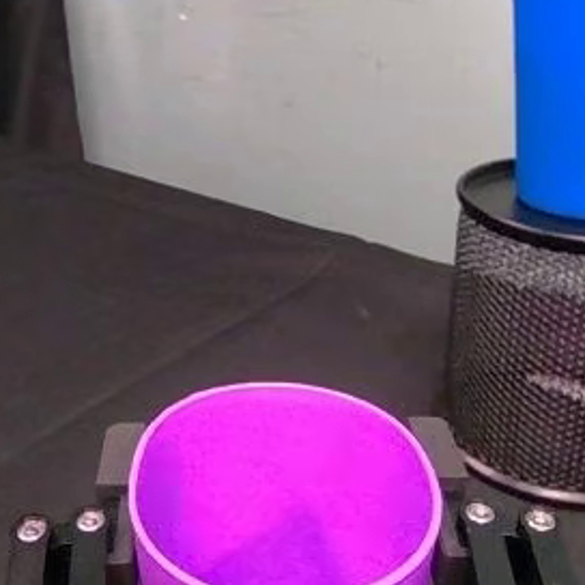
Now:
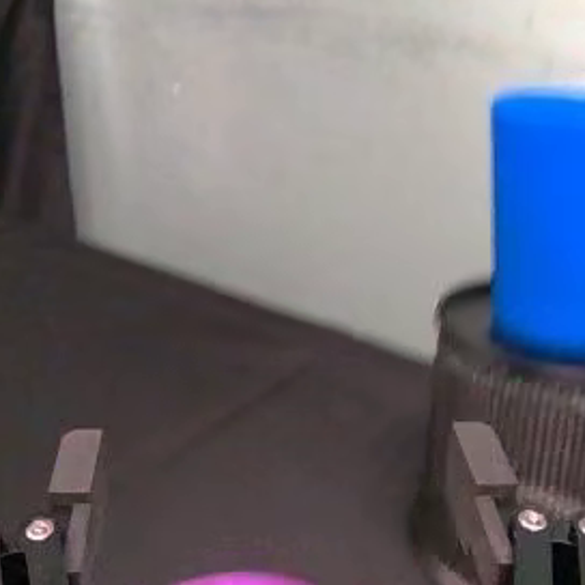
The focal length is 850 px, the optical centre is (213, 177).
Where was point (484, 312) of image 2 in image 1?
[508, 188]
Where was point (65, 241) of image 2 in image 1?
[74, 167]
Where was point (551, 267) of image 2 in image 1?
[579, 131]
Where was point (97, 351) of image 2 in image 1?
[108, 263]
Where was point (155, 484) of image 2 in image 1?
[170, 382]
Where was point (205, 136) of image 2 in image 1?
[213, 65]
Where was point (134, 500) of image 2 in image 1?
[149, 396]
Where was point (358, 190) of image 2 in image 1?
[370, 112]
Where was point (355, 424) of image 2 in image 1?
[373, 324]
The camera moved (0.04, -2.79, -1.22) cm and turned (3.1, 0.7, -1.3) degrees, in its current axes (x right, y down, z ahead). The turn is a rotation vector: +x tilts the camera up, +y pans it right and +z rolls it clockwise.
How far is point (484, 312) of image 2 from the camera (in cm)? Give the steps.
Same point in image 1: (508, 188)
Lens distortion: small
With the camera's turn undone = (508, 188) rotated by (-3.1, -0.7, 1.3) degrees = (496, 240)
Disparity in y = 240 - 312 = -72 px
Pixels from centre = 240 - 177 = 63 px
Depth = (focal length × move down - pixels from centre × move ahead) / disparity = (850 × (-2.79) - 63 × (-1.22)) / (-72) = (-2371.5 - (-76.86)) / (-72) = -2294.64 / (-72) = 31.9 cm
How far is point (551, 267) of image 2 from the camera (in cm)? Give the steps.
Same point in image 1: (579, 131)
Lens distortion: small
With the camera's turn undone = (579, 131) rotated by (-3.1, -0.7, 1.3) degrees = (567, 185)
Disparity in y = 185 - 267 = -82 px
Pixels from centre = 185 - 177 = 8 px
Depth = (focal length × move down - pixels from centre × move ahead) / disparity = (850 × (-2.79) - 8 × (-1.22)) / (-82) = (-2371.5 - (-9.76)) / (-82) = -2361.74 / (-82) = 28.8 cm
